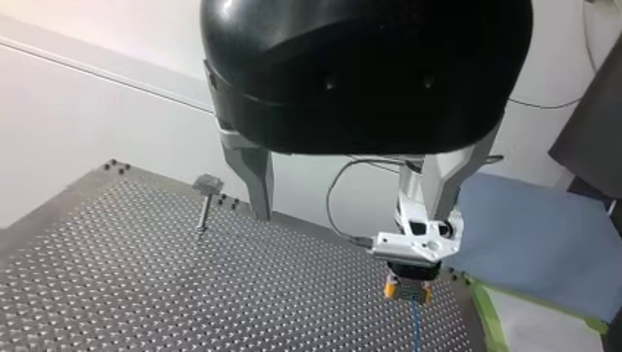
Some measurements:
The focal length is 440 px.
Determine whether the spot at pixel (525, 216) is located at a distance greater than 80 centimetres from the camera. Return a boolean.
true
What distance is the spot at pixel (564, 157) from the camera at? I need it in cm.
146.6
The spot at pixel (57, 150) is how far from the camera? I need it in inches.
57.2
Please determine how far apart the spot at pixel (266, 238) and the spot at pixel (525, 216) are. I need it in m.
0.772
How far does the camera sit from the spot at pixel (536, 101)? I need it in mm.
1457
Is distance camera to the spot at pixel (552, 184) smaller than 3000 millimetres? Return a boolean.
true
